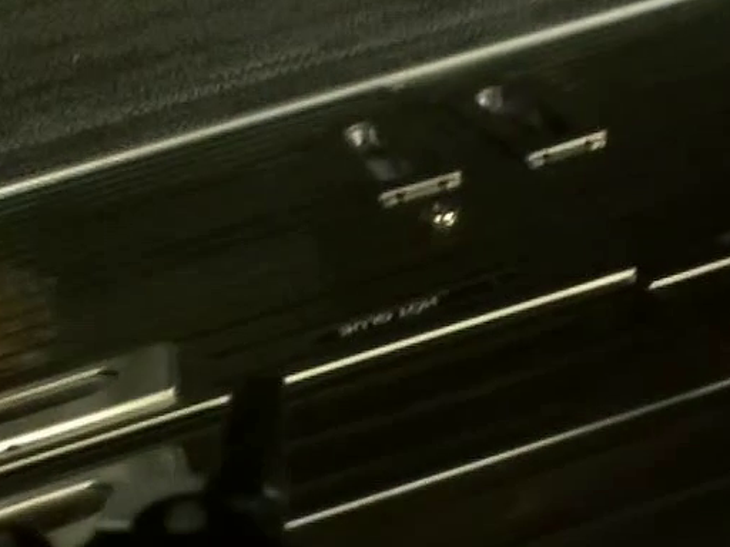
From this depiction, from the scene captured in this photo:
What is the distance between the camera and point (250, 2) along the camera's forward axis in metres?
1.10

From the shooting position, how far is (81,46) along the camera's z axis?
3.578 feet

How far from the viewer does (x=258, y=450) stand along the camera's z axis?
132 mm

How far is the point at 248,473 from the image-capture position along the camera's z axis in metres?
0.13

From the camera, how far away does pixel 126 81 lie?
1104 millimetres

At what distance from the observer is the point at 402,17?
111.3 centimetres

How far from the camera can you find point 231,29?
1.10 m
